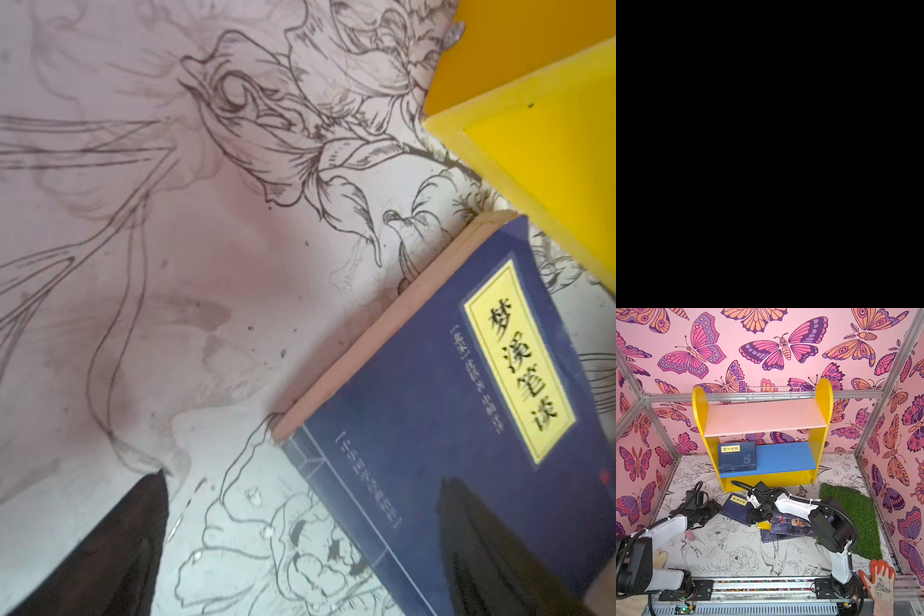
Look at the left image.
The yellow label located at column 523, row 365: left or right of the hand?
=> Should be right.
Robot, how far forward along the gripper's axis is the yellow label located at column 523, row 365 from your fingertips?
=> 7.8 centimeters forward.
